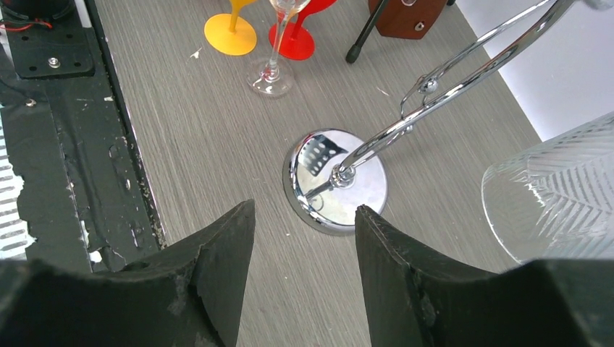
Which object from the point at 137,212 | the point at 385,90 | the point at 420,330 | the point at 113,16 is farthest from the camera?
the point at 385,90

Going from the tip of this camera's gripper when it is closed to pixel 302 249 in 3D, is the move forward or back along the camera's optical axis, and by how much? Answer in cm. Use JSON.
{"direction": "forward", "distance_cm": 22.7}

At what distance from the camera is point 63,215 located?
30.2 centimetres

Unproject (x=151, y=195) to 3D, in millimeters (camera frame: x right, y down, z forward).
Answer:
(-171, 23, 339)

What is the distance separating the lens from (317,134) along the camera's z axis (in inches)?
16.58

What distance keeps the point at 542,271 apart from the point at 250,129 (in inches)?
15.56

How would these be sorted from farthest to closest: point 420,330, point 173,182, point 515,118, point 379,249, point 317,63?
point 515,118
point 317,63
point 173,182
point 379,249
point 420,330

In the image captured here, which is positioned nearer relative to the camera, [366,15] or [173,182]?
[173,182]

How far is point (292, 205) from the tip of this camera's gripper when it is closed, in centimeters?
24.0

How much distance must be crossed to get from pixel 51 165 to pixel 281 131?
255mm

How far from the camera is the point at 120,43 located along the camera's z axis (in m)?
0.389

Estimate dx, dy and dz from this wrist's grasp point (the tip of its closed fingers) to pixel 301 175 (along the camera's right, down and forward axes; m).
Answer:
(-0.006, -0.016, 0.244)

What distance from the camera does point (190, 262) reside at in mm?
77

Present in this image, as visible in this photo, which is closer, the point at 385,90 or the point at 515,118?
the point at 385,90

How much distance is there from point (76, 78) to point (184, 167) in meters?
0.158

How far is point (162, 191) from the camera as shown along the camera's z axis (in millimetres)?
344

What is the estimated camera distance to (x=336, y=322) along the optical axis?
0.359 meters

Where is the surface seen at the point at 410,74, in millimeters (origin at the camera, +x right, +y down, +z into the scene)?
(182, -180, 561)

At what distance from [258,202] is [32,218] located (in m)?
0.217

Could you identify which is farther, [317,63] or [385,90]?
[385,90]

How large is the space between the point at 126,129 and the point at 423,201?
40.7 centimetres

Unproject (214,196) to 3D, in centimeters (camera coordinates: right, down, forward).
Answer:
(-10.9, 2.5, 36.2)

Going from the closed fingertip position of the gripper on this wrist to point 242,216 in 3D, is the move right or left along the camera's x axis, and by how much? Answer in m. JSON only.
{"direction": "left", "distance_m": 0.023}

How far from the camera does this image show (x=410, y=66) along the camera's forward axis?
56.9cm

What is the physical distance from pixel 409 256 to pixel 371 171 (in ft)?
1.147

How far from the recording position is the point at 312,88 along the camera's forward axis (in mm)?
470

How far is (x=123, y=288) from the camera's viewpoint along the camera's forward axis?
45mm
